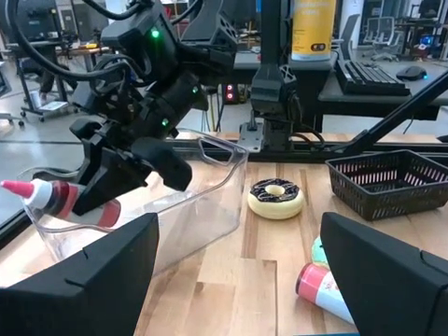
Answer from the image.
Judging sizes from this photo as if everything were the same distance away, would you overestimate or underestimate the size of the chocolate-topped doughnut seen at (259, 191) relative to the bottle seen at (48, 196)?
A: underestimate B: overestimate

A: underestimate

If you sort the chocolate-topped doughnut and the bottle seen at (48, 196) by negative x ascending, which is at index 0, the chocolate-topped doughnut or the bottle seen at (48, 196)?
A: the bottle B: the chocolate-topped doughnut

B: the chocolate-topped doughnut

Which direction, right or left from the camera's perspective, does the bottle seen at (48, 196) travel if someone pushes it directly toward the chocolate-topped doughnut?
A: right B: left

A: right

Suppose someone insists the chocolate-topped doughnut is not farther from the camera than the bottle seen at (48, 196). Are they wrong or right?
A: right B: wrong

B: wrong

